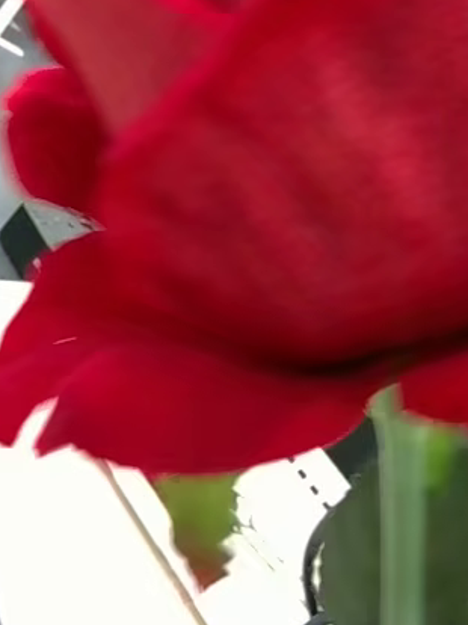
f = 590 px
### closer one? the surface at <249, 592> / the surface at <9, 495>
Should be the surface at <9, 495>.

### Which object lies further away from the lens, the surface at <151, 521> or the surface at <277, 551>?
Probably the surface at <277, 551>.

### Nearer to camera: the surface at <286, 578>, or the surface at <18, 246>?
It's the surface at <286, 578>.

### Say the depth of the surface at <88, 480>.
It's about 58.8 cm away.

### Any idea how far the surface at <9, 495> is from the surface at <277, 551>?
Around 37.3 cm, point to point.

